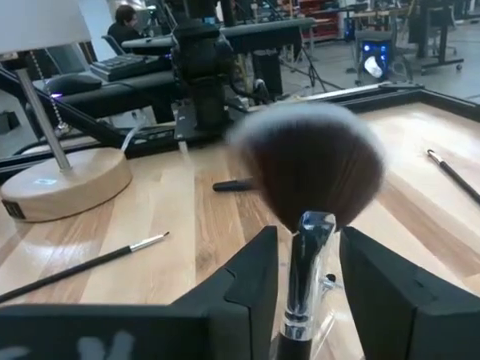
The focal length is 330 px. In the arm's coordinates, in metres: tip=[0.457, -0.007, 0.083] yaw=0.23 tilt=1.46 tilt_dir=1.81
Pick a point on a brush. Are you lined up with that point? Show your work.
Brush: pixel (307, 148)
Where the gripper would land if it went straight down: (309, 236)
Offset right in the image ~ 0.001 m
Offset up in the image ~ 0.004 m
Image right, in the arm's axes = (cos(yaw), sin(yaw)) = (cos(0.23), sin(0.23)) = (0.974, 0.228)
Image up, in the arm's axes = (-sin(yaw), cos(yaw)) = (-0.228, 0.974)
Move = offset right * image right + offset up * image up = 0.001 * (0.974, 0.228) + 0.004 * (-0.228, 0.974) = (0.000, 0.004) m
New position = tip + move = (0.457, -0.007) + (0.000, 0.004) = (0.457, -0.003) m
Distance to move = sqrt(0.000**2 + 0.004**2) = 0.004 m
Lined up (within 0.02 m)? 0.004 < 0.02, so yes
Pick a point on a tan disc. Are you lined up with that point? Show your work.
Tan disc: pixel (49, 194)
Where the gripper would land if it went straight down: (309, 236)
Offset right in the image ~ -0.263 m
Offset up in the image ~ 0.213 m
Image right, in the arm's axes = (cos(yaw), sin(yaw)) = (cos(0.23), sin(0.23)) = (0.974, 0.228)
Image up, in the arm's axes = (-sin(yaw), cos(yaw)) = (-0.228, 0.974)
Move = offset right * image right + offset up * image up = -0.263 * (0.974, 0.228) + 0.213 * (-0.228, 0.974) = (-0.305, 0.147) m
New position = tip + move = (0.457, -0.007) + (-0.305, 0.147) = (0.152, 0.140) m
Distance to move = sqrt((-0.305)**2 + 0.147**2) = 0.339 m
Lined up (within 0.02 m)? 0.339 >= 0.02, so no
